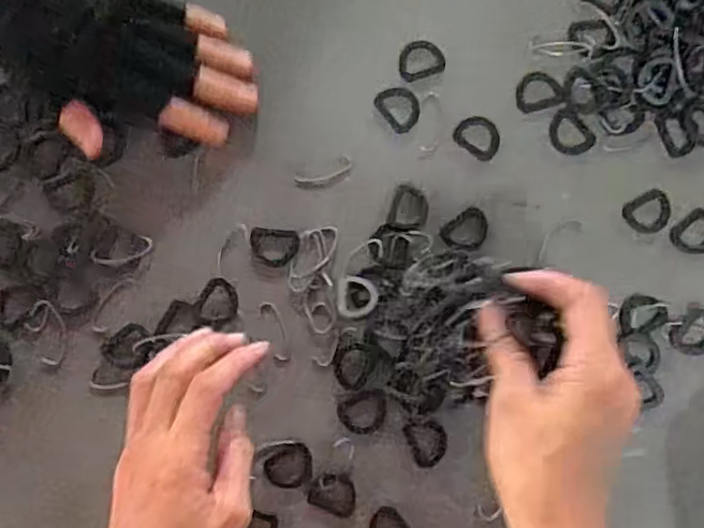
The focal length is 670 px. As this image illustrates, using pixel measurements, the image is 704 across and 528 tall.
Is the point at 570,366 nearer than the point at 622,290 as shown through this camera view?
Yes

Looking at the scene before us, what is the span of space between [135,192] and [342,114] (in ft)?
0.445

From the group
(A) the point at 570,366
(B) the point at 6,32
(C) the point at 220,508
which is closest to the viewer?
(A) the point at 570,366

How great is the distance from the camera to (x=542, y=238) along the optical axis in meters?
0.417

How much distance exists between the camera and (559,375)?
0.296m

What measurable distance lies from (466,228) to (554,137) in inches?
3.17

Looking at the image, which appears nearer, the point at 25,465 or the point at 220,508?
the point at 220,508

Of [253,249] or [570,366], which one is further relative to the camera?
[253,249]

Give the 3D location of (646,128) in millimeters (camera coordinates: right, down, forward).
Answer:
(186, -85, 420)

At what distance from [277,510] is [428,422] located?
10.4cm

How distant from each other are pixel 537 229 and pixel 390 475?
0.176 m

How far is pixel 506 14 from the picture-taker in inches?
16.70

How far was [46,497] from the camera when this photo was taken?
401 mm

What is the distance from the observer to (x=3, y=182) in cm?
41.3

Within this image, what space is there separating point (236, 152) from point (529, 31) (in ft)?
0.658

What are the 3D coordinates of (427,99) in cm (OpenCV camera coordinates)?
(4.8, -10.4, 42.4)

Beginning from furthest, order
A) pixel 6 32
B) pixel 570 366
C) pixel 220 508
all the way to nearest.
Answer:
pixel 6 32, pixel 220 508, pixel 570 366

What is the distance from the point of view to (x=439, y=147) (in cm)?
42.1

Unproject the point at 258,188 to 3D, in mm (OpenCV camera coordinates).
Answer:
(-58, -47, 416)

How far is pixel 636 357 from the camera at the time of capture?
410 mm

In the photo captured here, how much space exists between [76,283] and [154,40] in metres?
0.153

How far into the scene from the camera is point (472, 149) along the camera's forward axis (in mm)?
422

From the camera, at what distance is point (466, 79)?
0.424 m
